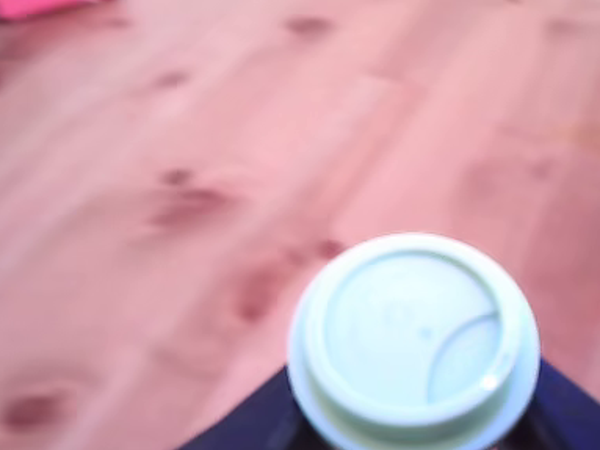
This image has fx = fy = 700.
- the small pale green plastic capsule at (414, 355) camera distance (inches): 3.7
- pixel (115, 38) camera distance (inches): 21.2
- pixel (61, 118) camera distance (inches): 18.6
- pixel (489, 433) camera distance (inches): 3.5
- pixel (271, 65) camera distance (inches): 19.2
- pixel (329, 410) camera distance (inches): 3.7
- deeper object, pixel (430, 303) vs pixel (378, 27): pixel (378, 27)
